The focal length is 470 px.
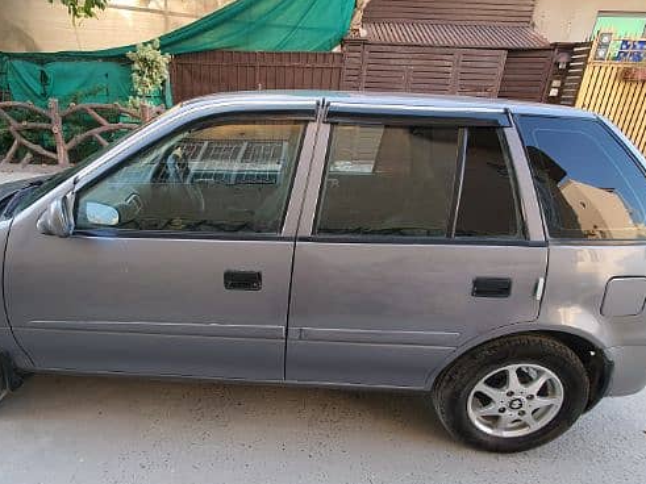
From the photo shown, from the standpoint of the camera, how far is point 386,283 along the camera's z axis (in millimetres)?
2118

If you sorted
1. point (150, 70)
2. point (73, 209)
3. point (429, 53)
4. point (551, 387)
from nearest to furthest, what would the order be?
point (73, 209), point (551, 387), point (150, 70), point (429, 53)

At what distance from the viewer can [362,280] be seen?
2.11 metres

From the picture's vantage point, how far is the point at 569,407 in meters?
2.37

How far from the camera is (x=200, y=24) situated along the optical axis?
7.63m

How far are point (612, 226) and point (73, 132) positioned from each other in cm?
773

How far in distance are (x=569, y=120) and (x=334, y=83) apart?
6.92 meters

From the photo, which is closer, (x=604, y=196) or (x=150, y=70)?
(x=604, y=196)

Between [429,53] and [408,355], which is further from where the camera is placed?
[429,53]

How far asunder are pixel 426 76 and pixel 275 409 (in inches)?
330

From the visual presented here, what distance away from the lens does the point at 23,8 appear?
7107 mm

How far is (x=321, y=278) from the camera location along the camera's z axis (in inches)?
82.2

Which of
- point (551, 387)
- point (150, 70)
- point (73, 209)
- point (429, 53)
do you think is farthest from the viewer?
point (429, 53)

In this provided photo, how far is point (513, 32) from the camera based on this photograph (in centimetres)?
1052

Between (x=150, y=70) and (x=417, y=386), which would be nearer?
(x=417, y=386)

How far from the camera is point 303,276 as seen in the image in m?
2.08

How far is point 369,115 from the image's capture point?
7.14 ft

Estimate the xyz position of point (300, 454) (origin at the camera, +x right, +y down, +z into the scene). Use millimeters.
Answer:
(-119, 1061, 2278)

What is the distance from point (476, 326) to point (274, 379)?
98 centimetres

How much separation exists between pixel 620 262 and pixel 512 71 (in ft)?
28.3

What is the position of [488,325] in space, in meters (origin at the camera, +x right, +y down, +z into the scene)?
(0.73, 0.38, 2.20)

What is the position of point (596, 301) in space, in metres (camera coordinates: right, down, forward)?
(1.19, 0.27, 2.23)

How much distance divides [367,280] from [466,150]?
738 millimetres
